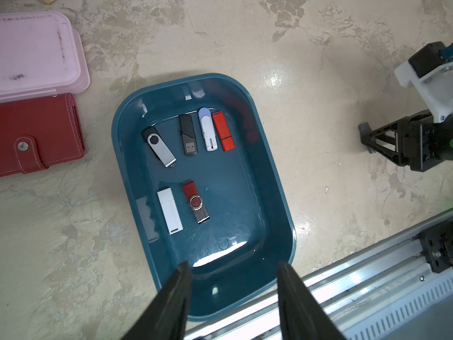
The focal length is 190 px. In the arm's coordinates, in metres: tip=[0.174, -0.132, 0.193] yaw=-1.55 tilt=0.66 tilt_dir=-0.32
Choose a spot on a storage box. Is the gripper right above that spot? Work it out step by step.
Storage box: at (237, 182)
Going straight down, the gripper lands at: (205, 223)
Gap right in the picture ≈ 0.047 m
Gap up in the picture ≈ 0.054 m
Picture right, in the arm's axes = (cos(yaw), sin(yaw)) = (cos(-1.55), sin(-1.55)) = (0.021, -1.000)
Picture up, in the arm's axes = (-sin(yaw), cos(yaw)) = (1.000, 0.021)
Move = gap right × picture right + gap up × picture up = 0.047 × (0.021, -1.000) + 0.054 × (1.000, 0.021) = (0.055, -0.046) m
Target = tip + move = (0.174, -0.132) + (0.055, -0.046) = (0.229, -0.178) m
Length of the move = √(0.055² + (-0.046)²) = 0.072 m
Lined up (within 0.02 m)? 0.072 ≥ 0.02, so no
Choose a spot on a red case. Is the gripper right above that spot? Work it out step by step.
Red case: at (17, 138)
Going straight down, the gripper lands at: (205, 223)
Gap right in the picture ≈ -0.213 m
Gap up in the picture ≈ 0.097 m
Picture right, in the arm's axes = (cos(yaw), sin(yaw)) = (cos(-1.55), sin(-1.55)) = (0.021, -1.000)
Picture up, in the arm's axes = (-sin(yaw), cos(yaw)) = (1.000, 0.021)
Move = gap right × picture right + gap up × picture up = -0.213 × (0.021, -1.000) + 0.097 × (1.000, 0.021) = (0.093, 0.215) m
Target = tip + move = (0.174, -0.132) + (0.093, 0.215) = (0.267, 0.083) m
Length of the move = √(0.093² + 0.215²) = 0.234 m
Lined up (within 0.02 m)? 0.234 ≥ 0.02, so no
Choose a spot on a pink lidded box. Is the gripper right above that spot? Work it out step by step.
Pink lidded box: at (22, 53)
Going straight down, the gripper lands at: (205, 223)
Gap right in the picture ≈ -0.211 m
Gap up in the picture ≈ 0.187 m
Picture right, in the arm's axes = (cos(yaw), sin(yaw)) = (cos(-1.55), sin(-1.55)) = (0.021, -1.000)
Picture up, in the arm's axes = (-sin(yaw), cos(yaw)) = (1.000, 0.021)
Move = gap right × picture right + gap up × picture up = -0.211 × (0.021, -1.000) + 0.187 × (1.000, 0.021) = (0.183, 0.215) m
Target = tip + move = (0.174, -0.132) + (0.183, 0.215) = (0.357, 0.083) m
Length of the move = √(0.183² + 0.215²) = 0.282 m
Lined up (within 0.02 m)? 0.282 ≥ 0.02, so no
